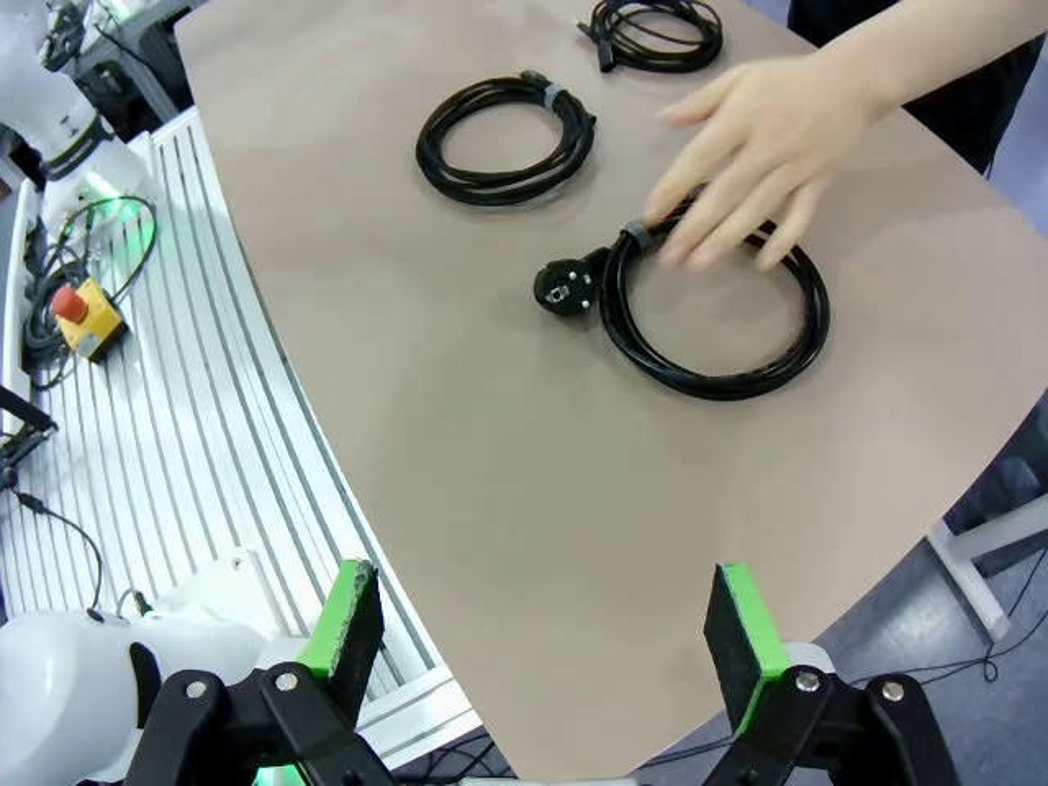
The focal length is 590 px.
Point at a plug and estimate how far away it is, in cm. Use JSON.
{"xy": [565, 285], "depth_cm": 37.6}
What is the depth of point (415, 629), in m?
0.466
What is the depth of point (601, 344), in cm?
38.2
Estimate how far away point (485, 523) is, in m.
0.345
